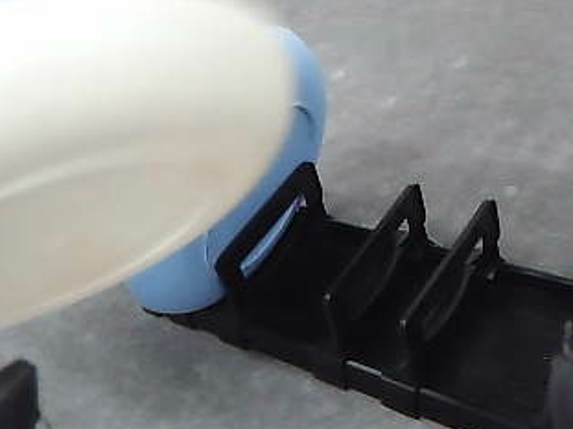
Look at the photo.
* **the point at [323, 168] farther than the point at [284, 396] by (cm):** 16.3
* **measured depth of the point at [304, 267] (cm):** 57.7
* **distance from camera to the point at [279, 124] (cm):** 32.9
